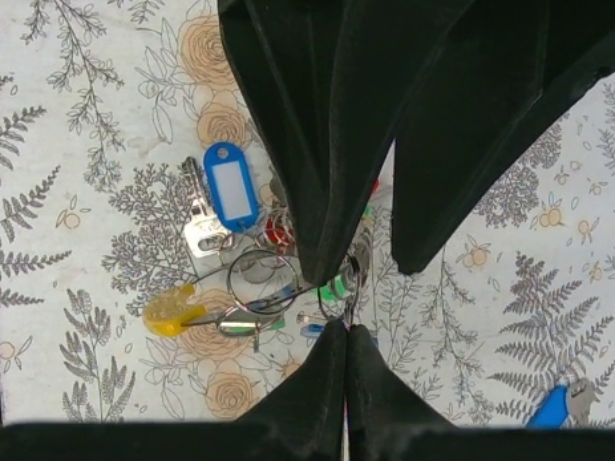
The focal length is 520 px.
Query: The spot at pixel (490, 145) or the spot at pixel (105, 153), farther from camera? Answer in a sentence.
Result: In this photo, of the spot at pixel (490, 145) and the spot at pixel (105, 153), the more distant one is the spot at pixel (105, 153).
Query: The spot at pixel (577, 174) or the spot at pixel (87, 393), farther from camera? Answer in a sentence.
Result: In this photo, of the spot at pixel (577, 174) and the spot at pixel (87, 393), the more distant one is the spot at pixel (577, 174).
Query: The spot at pixel (444, 138) or the spot at pixel (493, 8), farther from camera? Answer in a sentence.
Result: In this photo, of the spot at pixel (444, 138) and the spot at pixel (493, 8), the more distant one is the spot at pixel (444, 138).
